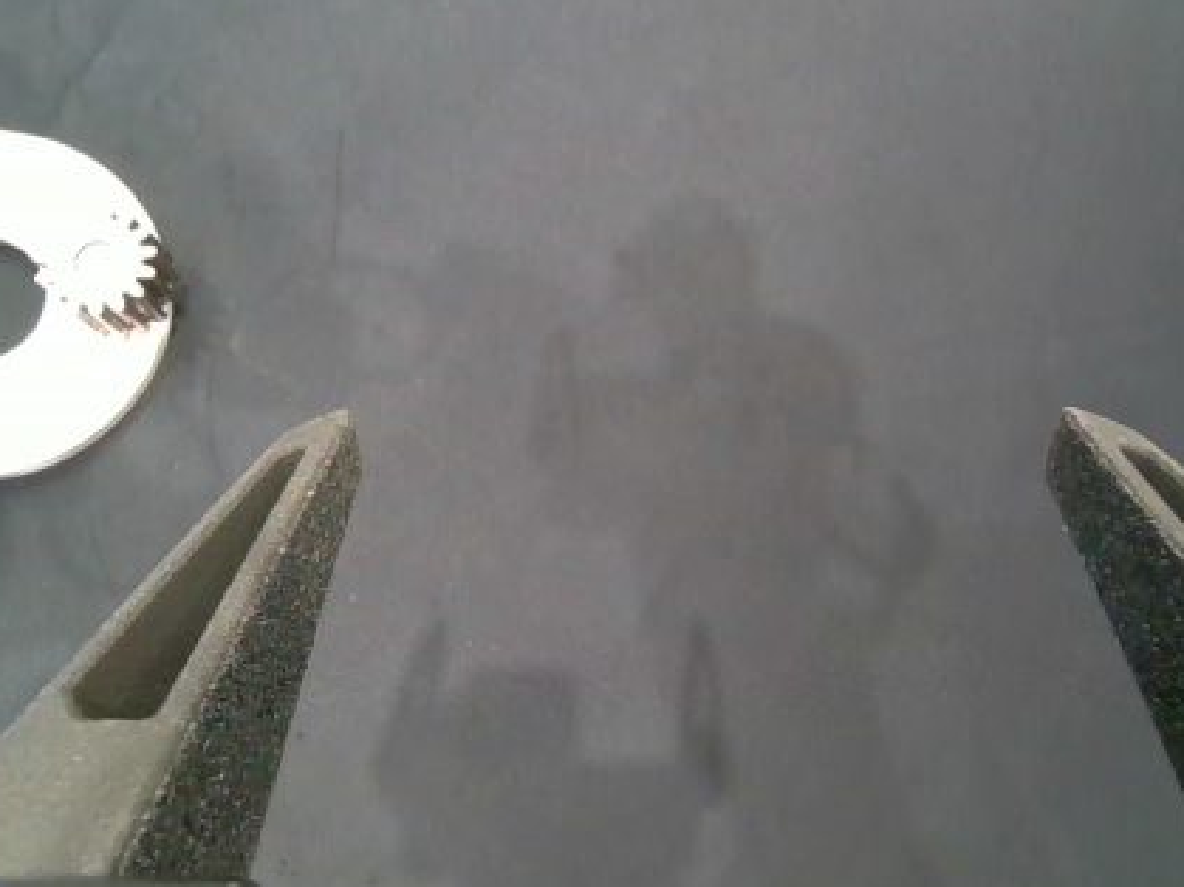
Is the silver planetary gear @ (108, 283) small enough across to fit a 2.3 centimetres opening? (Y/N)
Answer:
N
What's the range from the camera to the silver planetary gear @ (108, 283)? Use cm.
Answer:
The silver planetary gear @ (108, 283) sits about 32.8 centimetres away.
